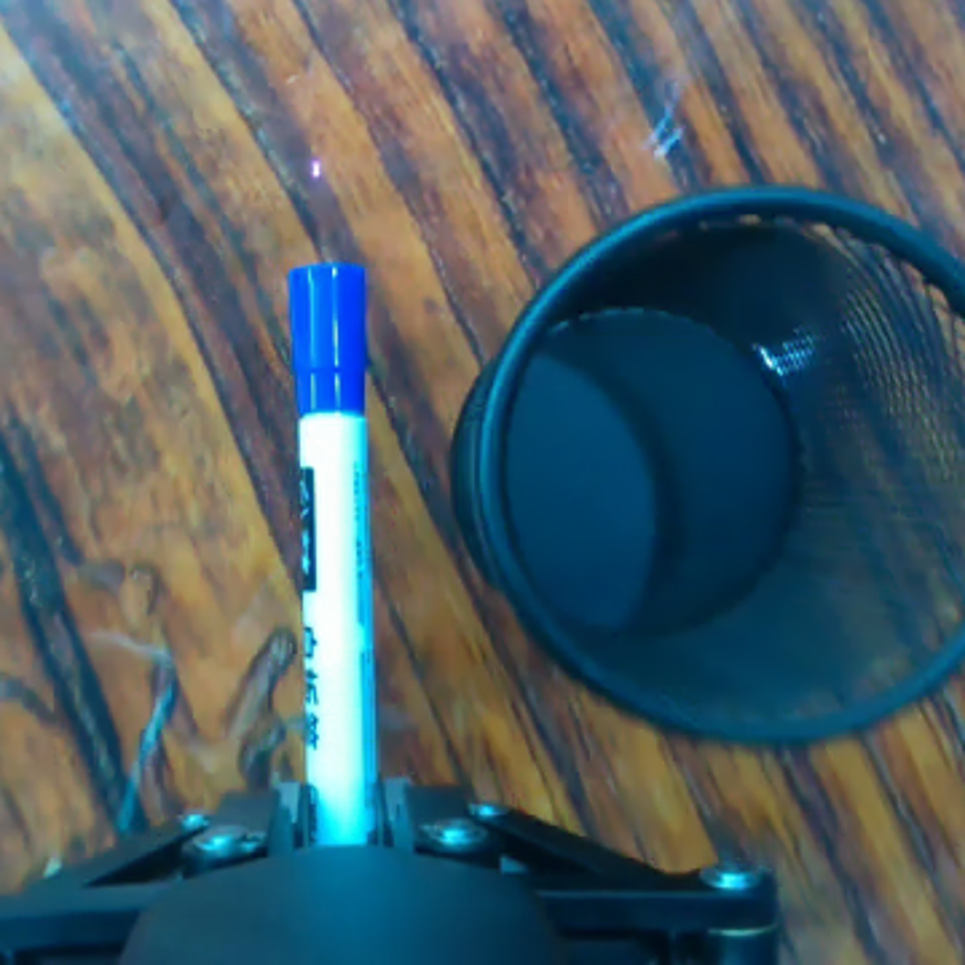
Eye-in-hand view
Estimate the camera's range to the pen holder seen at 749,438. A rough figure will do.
About 28 centimeters from the camera.
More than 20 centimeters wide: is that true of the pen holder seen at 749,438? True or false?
false
